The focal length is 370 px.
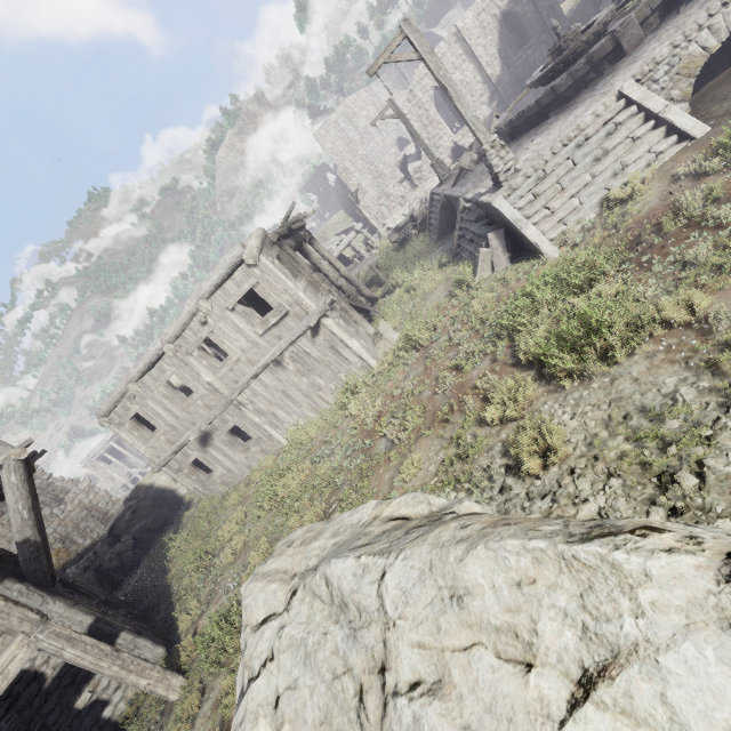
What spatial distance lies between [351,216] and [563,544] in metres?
46.1

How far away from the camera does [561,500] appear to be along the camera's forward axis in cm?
456

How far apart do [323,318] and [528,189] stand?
6.76 meters

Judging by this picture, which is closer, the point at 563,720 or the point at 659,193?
the point at 563,720

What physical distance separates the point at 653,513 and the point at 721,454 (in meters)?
0.90

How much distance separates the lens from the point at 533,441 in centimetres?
523

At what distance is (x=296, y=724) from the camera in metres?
3.09

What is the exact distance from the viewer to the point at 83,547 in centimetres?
2148

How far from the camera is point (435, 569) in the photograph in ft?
8.32

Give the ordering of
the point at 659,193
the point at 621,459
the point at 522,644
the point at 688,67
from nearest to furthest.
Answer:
the point at 522,644 → the point at 621,459 → the point at 659,193 → the point at 688,67

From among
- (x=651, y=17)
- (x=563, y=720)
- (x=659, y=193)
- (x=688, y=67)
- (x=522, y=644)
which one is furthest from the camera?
(x=651, y=17)

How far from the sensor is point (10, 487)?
862 cm

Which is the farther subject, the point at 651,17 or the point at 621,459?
the point at 651,17

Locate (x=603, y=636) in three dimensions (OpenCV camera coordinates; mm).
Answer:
(1132, 1289, 1737)

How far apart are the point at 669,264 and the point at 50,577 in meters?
14.4

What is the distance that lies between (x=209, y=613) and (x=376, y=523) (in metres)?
7.83

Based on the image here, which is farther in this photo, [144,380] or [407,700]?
[144,380]

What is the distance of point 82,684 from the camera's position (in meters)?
8.27

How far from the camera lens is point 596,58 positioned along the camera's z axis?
1097 centimetres

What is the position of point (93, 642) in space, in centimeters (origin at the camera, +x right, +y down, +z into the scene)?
(-524, 533, 703)

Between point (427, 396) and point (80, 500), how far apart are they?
2495 cm

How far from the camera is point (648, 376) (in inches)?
192

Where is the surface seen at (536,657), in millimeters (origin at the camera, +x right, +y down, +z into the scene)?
(895, 1530, 1916)
